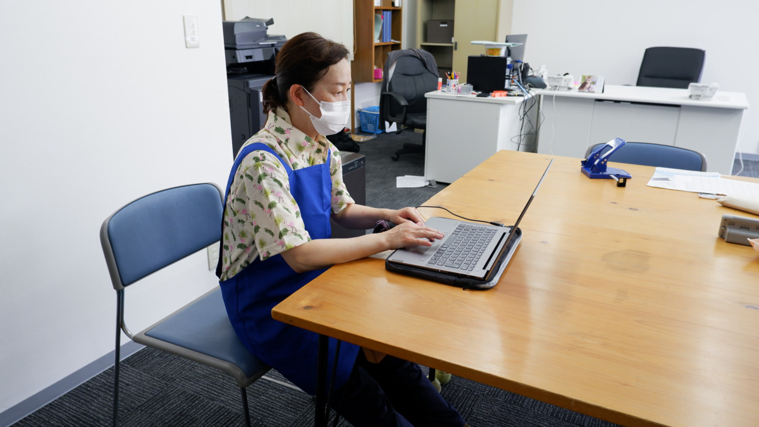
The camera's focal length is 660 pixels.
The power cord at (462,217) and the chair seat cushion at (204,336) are 0.70 m apart.
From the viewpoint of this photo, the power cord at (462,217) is 1.68 m away.
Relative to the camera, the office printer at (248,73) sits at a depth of 3.09 m.
